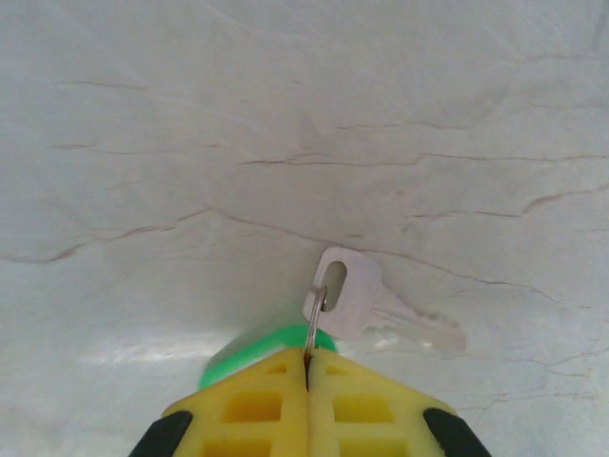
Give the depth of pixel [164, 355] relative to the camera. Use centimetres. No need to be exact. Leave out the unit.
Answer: 12
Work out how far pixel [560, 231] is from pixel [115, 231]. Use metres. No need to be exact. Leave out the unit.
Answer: 0.13
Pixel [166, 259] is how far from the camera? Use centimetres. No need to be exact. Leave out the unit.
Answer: 11
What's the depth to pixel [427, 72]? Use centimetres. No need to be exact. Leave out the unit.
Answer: 10
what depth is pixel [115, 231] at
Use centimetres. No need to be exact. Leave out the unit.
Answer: 11
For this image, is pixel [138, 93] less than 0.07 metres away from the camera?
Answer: no
